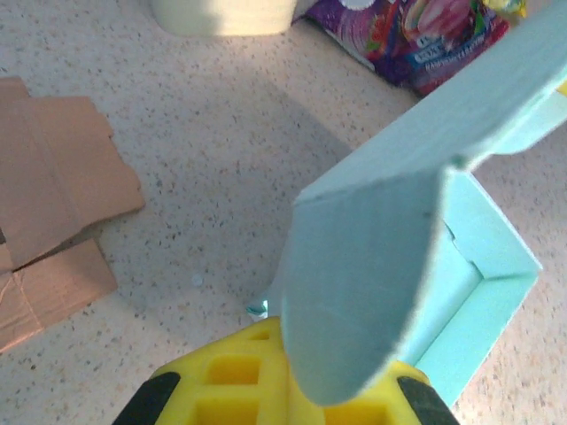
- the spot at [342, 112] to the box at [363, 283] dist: 24.9 cm.
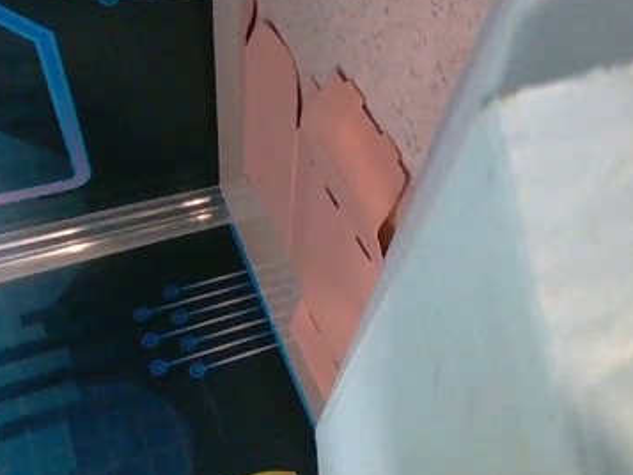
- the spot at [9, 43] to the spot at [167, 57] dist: 14.4 cm.
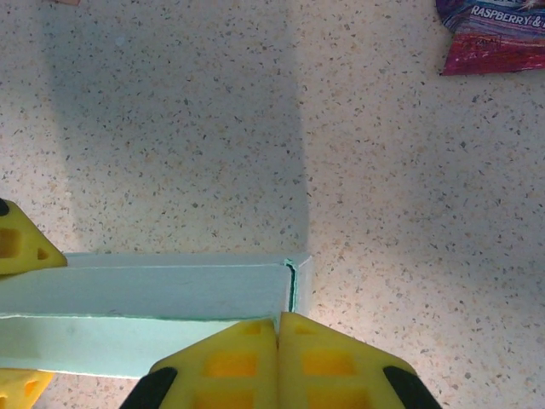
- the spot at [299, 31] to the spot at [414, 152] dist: 11.6 cm.
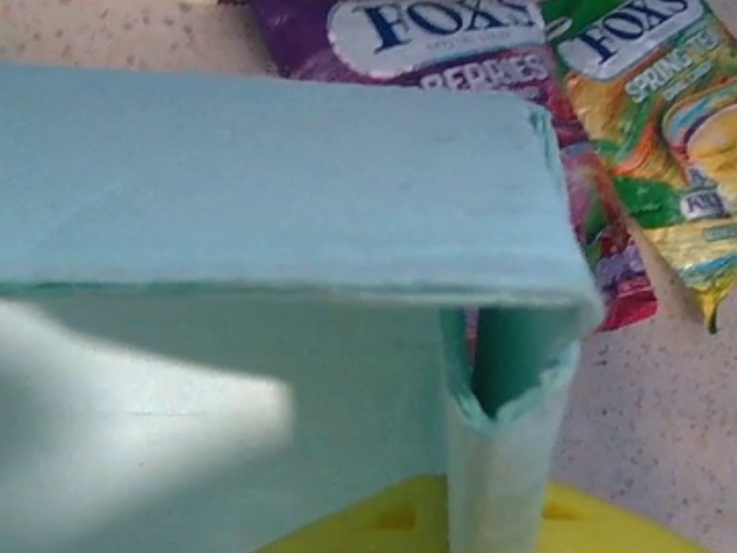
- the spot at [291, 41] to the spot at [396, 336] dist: 17.4 cm.
